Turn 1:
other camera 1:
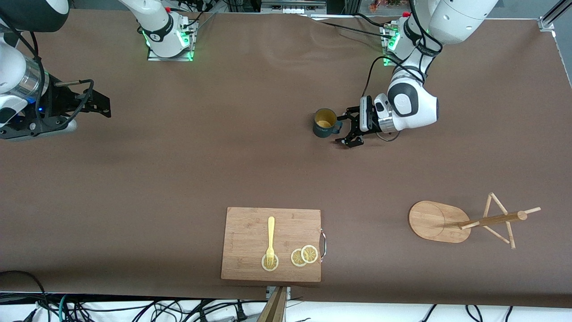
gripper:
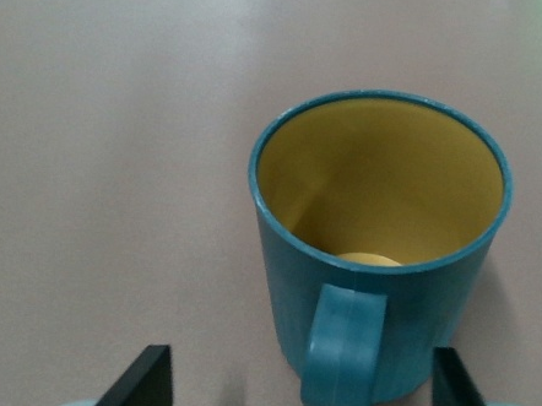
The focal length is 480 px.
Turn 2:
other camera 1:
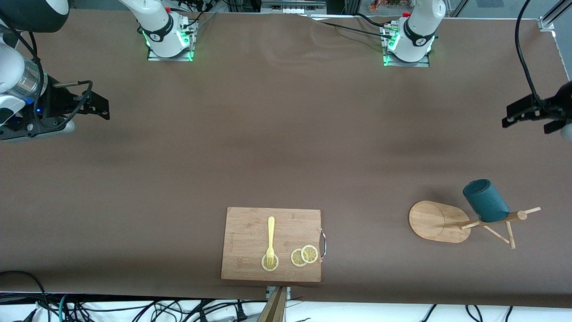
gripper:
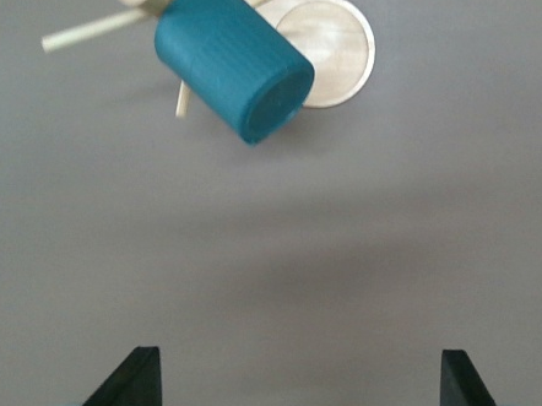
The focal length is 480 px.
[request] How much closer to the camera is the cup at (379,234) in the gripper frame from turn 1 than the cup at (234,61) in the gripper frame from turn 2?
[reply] 4.1 in
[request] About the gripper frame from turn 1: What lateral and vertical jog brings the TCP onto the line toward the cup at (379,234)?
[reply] 1.2 in to the right; 1.3 in up
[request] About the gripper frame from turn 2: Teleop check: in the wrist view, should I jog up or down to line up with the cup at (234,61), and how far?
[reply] 5.0 in up
